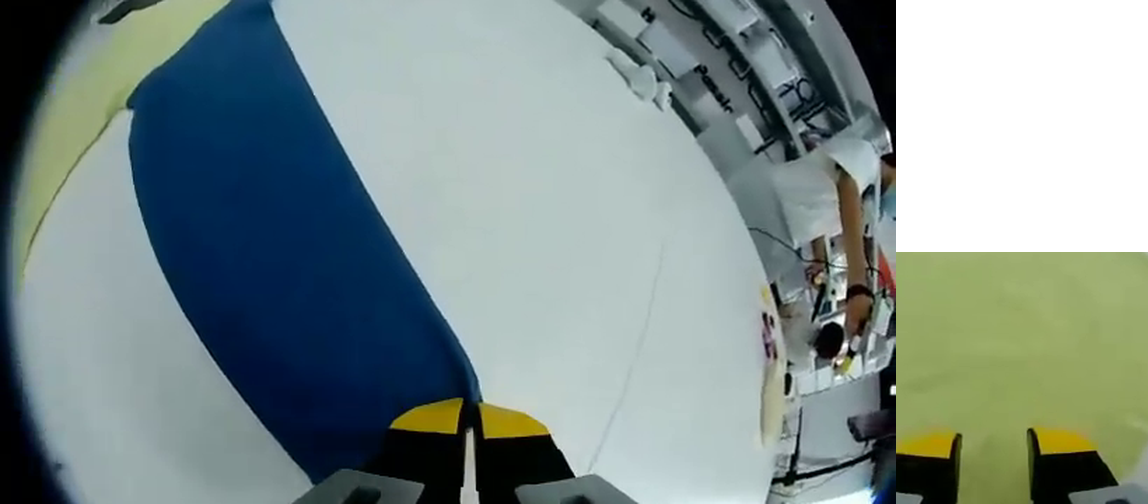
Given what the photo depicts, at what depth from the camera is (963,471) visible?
0.501 feet

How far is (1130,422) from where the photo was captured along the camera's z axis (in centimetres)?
18.2

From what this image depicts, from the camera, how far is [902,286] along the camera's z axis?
0.643 feet

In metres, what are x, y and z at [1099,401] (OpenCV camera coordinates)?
(0.057, 0.019, 0.185)

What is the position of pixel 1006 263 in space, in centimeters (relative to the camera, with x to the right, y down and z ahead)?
(-1.3, -10.7, 22.5)

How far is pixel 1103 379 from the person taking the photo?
0.192 meters

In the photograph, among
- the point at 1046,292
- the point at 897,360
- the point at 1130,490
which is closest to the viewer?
the point at 1130,490

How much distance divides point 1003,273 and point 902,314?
0.098 meters

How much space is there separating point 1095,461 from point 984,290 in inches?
6.69

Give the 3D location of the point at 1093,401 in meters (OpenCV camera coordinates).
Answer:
(0.052, 0.019, 0.184)

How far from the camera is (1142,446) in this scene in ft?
0.578

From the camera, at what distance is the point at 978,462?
15.7 centimetres

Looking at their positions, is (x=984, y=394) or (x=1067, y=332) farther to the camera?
(x=1067, y=332)

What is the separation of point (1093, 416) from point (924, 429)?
11.5 centimetres

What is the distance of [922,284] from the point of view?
200mm

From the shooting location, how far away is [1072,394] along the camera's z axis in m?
0.185

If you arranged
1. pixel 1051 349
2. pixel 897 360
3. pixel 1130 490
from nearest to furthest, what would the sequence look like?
pixel 1130 490 → pixel 897 360 → pixel 1051 349

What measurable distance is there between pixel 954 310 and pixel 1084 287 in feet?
0.399

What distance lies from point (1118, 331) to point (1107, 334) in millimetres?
13

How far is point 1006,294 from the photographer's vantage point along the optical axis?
0.209 meters

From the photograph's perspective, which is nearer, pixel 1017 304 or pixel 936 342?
pixel 936 342

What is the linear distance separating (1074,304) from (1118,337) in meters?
0.048

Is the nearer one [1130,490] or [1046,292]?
[1130,490]
